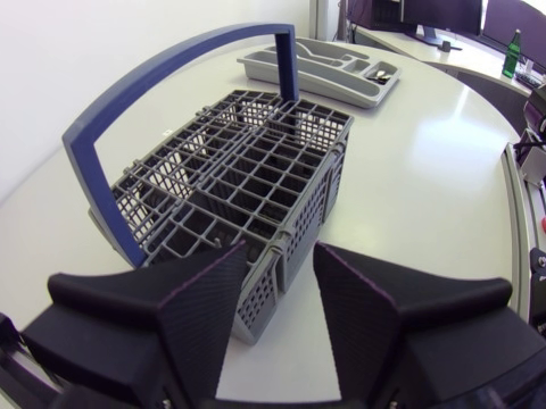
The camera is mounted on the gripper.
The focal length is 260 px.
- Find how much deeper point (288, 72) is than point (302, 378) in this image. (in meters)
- approximately 0.041 m
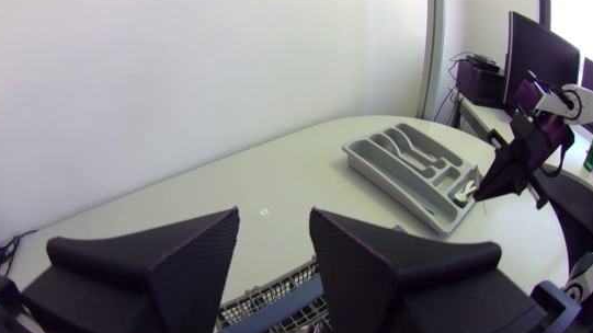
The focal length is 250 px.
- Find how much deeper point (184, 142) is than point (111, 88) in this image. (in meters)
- approximately 0.192 m
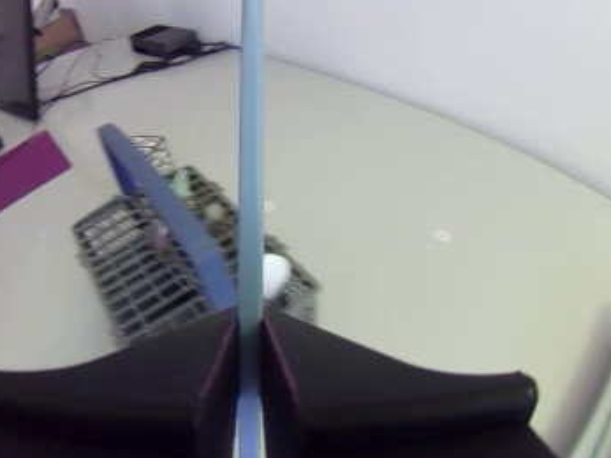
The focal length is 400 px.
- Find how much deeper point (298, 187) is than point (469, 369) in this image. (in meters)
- approximately 0.208 m
